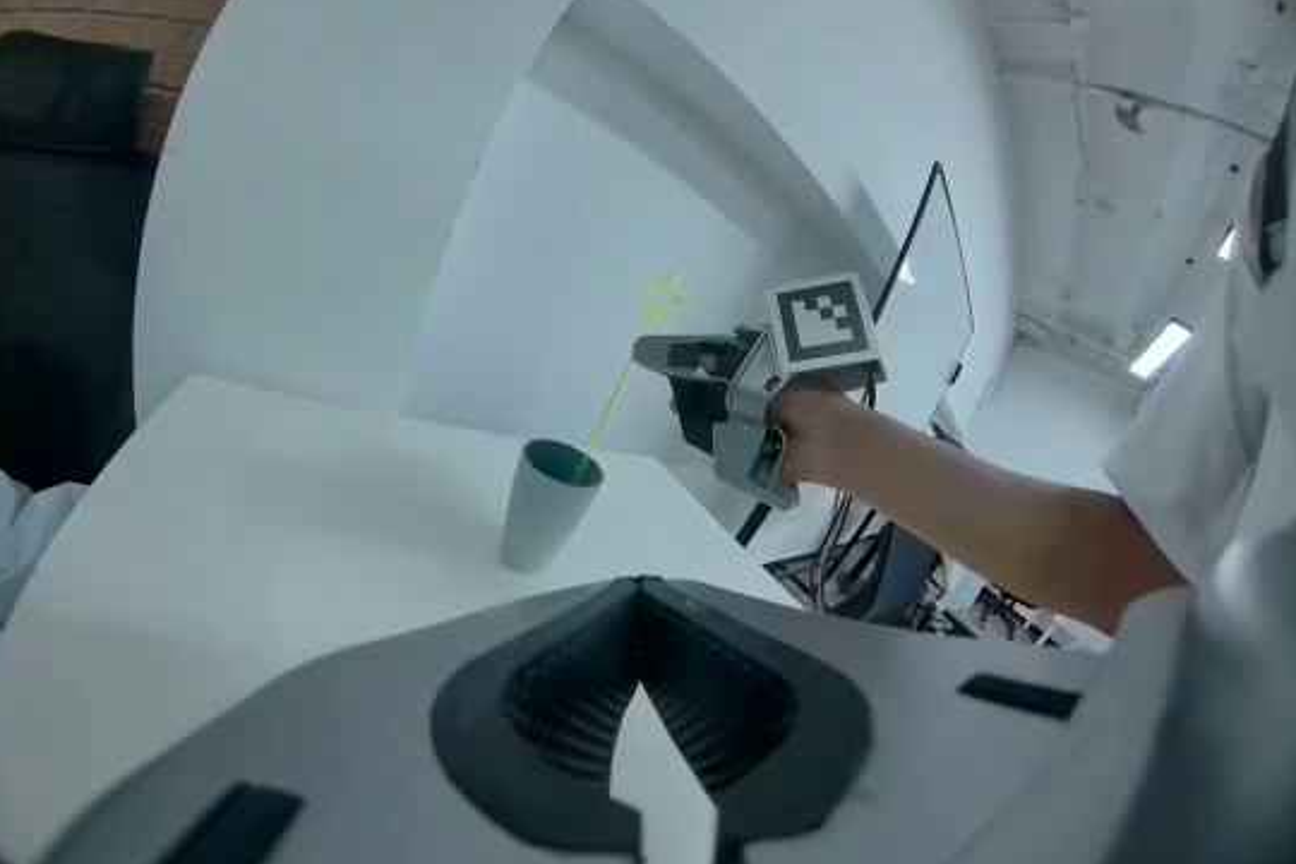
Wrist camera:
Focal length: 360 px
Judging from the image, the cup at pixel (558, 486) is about 123 mm long.
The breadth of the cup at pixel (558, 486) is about 66 mm.
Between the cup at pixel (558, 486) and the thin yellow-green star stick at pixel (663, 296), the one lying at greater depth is the thin yellow-green star stick.
